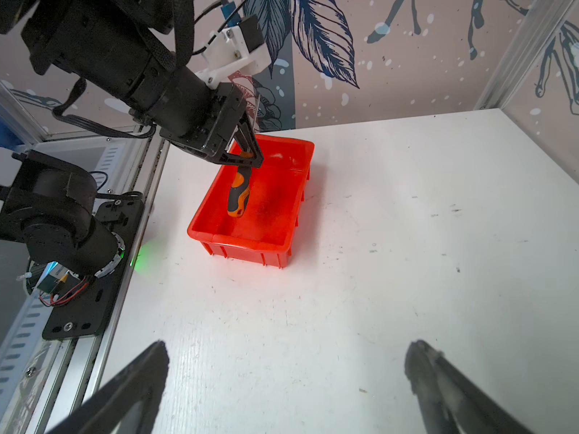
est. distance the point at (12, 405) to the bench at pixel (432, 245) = 52.8 centimeters.
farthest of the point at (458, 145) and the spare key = Spare key not visible.
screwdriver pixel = (238, 192)
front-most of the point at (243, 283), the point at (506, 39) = The point at (243, 283).
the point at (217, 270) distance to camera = 34.1 centimeters.
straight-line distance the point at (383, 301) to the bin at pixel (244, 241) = 18.6 centimeters.
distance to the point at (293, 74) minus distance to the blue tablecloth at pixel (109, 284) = No blue tablecloth in view.
